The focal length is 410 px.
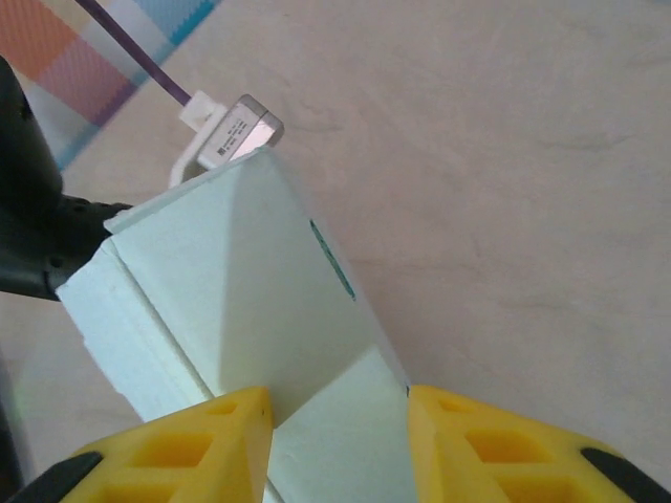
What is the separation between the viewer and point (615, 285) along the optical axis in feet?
0.91

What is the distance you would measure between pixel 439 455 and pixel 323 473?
4.3 cm

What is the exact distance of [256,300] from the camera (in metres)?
0.09

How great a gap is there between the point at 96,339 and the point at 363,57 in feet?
1.37

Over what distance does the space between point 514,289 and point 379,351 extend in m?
0.25

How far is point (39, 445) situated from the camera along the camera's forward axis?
42.3 centimetres

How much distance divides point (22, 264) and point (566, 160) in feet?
1.19

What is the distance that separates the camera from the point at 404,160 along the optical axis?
0.38 meters

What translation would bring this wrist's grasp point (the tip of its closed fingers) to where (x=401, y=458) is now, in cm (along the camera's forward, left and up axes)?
(0.1, -1.5, -1.2)

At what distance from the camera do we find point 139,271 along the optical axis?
3.43 inches

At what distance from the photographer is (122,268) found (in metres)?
0.09

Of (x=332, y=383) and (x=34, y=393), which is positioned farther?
(x=34, y=393)

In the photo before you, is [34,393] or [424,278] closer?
[424,278]

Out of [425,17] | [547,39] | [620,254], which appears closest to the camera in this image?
[620,254]

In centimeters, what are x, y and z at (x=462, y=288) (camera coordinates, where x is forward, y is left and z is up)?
(31.5, -10.1, -2.7)

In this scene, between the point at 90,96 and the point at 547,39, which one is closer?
the point at 547,39

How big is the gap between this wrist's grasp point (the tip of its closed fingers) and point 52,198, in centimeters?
17.2

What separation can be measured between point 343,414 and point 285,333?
23 mm

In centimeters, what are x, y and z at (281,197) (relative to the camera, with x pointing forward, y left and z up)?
(8.1, 1.0, 1.1)

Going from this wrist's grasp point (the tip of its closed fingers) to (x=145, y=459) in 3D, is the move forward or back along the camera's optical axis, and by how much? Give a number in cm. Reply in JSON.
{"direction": "back", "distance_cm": 2.6}

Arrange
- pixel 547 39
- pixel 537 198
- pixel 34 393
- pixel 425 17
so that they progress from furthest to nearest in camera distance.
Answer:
1. pixel 34 393
2. pixel 425 17
3. pixel 547 39
4. pixel 537 198

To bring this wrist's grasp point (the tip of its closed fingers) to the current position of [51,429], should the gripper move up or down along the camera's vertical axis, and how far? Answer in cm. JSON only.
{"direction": "down", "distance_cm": 14.8}

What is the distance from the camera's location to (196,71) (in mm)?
545

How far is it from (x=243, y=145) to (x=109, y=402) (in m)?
0.34

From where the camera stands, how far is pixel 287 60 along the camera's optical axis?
1.587 ft

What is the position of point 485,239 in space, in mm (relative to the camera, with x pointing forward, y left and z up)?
(322, -122, 11)

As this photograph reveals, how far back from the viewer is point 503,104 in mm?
356
